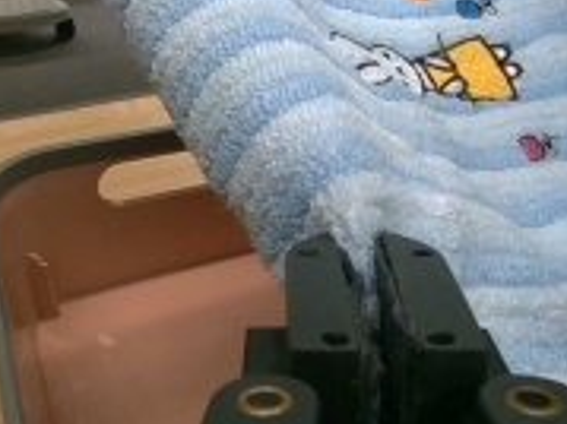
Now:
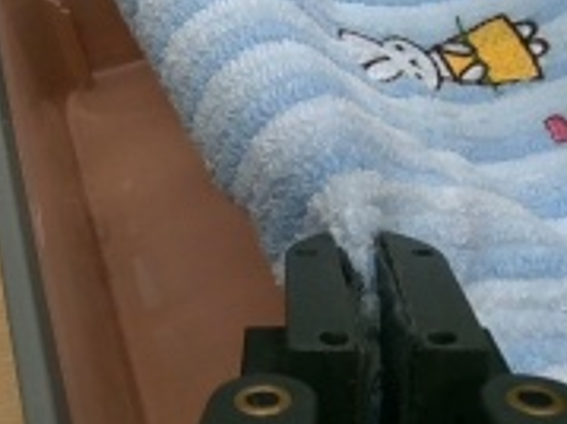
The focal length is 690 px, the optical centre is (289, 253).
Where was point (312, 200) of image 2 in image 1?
moved
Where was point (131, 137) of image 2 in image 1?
[90, 360]
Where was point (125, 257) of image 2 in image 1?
out of view
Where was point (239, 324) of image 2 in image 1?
out of view
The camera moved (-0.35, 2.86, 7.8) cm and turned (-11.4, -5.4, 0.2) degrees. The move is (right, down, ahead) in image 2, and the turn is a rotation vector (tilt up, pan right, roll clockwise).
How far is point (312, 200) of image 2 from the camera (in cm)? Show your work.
In image 1: it moved, so can't triangulate
Estimated depth ~ 12.4 cm
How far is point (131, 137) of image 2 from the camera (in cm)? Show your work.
In image 1: (90, 360)
Lens distortion: small
Corrected for the turn = (90, 360) rotated by (11.4, 5.4, -0.2) degrees = (161, 221)
Shift in y = 221 - 137 = 84 px
Pixels from centre = 221 - 253 = -32 px
Depth = (focal length * move down - pixels from centre * move ahead) / shift = (690 * 2.86 - (-32) * 7.8) / 84 = (1973.4 - (-249.6)) / 84 = 2223 / 84 = 26.5 cm
